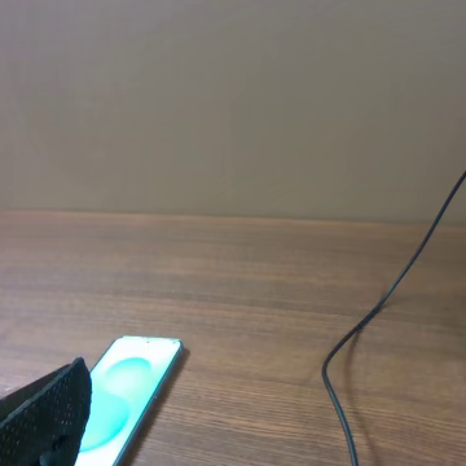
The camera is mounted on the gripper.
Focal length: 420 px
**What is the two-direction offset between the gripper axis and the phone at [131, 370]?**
Left by 13.8 centimetres and down by 18.4 centimetres.

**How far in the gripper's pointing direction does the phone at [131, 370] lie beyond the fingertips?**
20.2 centimetres.

